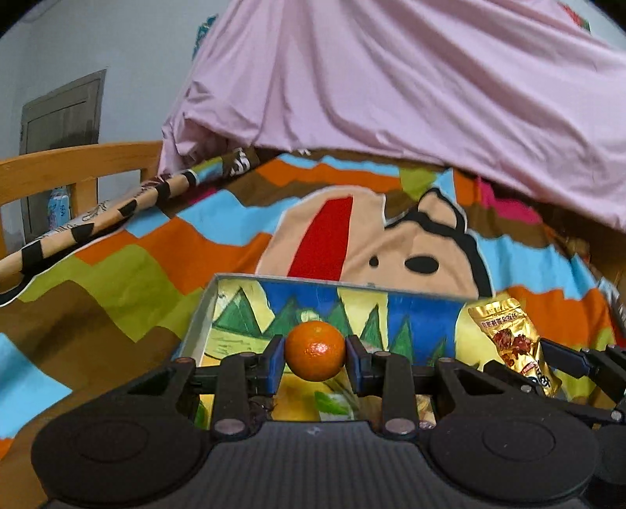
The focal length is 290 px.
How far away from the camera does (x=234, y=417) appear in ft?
0.209

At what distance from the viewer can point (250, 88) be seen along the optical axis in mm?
543

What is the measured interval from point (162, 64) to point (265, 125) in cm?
60.8

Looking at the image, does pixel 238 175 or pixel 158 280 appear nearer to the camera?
pixel 158 280

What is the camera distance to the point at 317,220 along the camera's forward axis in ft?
1.133

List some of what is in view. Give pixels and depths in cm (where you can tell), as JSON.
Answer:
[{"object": "pink sheet", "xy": [391, 78], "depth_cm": 50.5}, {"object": "small orange mandarin", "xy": [315, 351], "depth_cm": 13.7}, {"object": "wooden bed rail", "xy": [71, 165]}, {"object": "open box", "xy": [243, 282], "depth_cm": 27.3}, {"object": "bright patchwork cartoon blanket", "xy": [157, 251], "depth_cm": 24.7}]

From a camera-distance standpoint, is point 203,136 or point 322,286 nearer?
point 322,286

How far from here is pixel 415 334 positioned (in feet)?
0.921

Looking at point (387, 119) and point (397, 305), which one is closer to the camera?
point (397, 305)

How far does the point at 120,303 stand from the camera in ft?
0.620

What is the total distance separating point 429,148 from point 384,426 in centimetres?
52.4

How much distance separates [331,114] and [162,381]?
59.8 cm

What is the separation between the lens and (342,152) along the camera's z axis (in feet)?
1.635

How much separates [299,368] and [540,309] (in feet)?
1.149

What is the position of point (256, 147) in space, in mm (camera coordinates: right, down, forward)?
(-129, -273, 591)

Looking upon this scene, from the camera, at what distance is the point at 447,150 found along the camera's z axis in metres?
0.466

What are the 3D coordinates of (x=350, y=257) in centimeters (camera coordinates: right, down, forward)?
(4.0, -1.5, 32.1)

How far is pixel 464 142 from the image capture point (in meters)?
0.458
